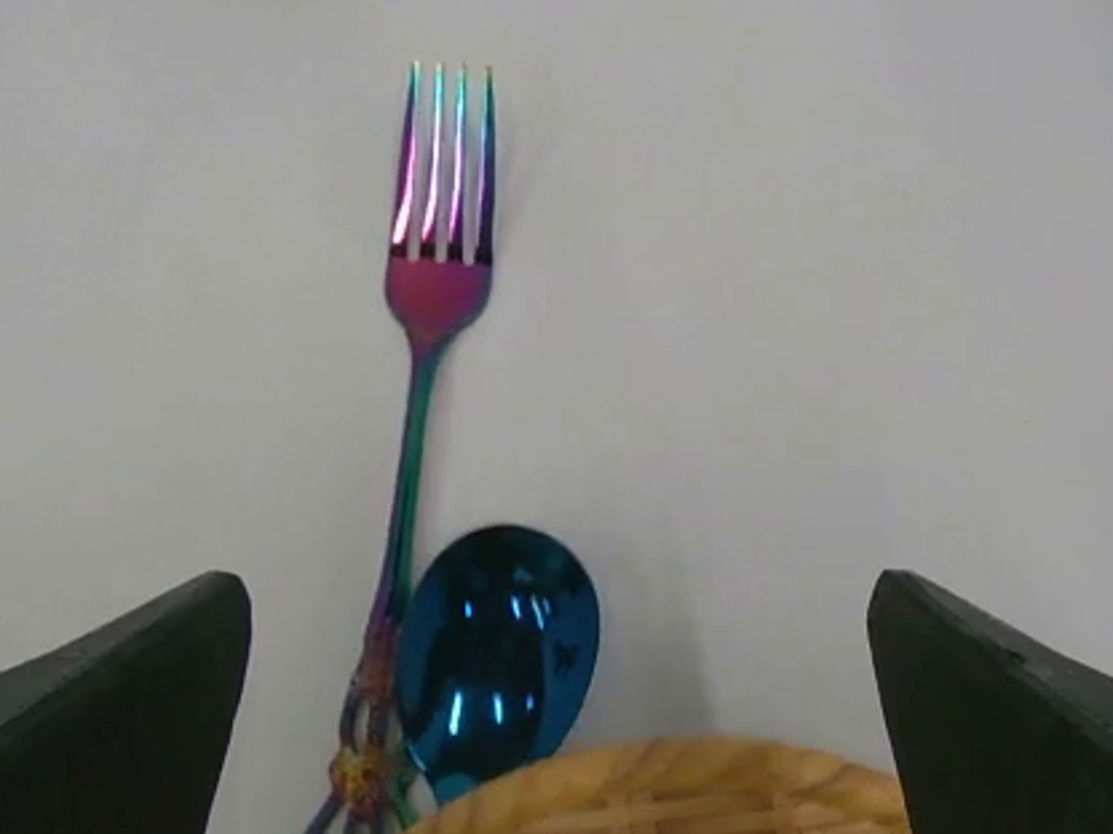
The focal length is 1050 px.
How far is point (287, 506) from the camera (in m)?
0.232
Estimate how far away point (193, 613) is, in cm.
12.8
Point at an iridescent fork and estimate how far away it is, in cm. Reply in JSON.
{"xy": [429, 314], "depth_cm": 25.4}
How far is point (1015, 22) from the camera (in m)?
0.320
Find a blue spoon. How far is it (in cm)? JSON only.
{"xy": [498, 648], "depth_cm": 20.0}
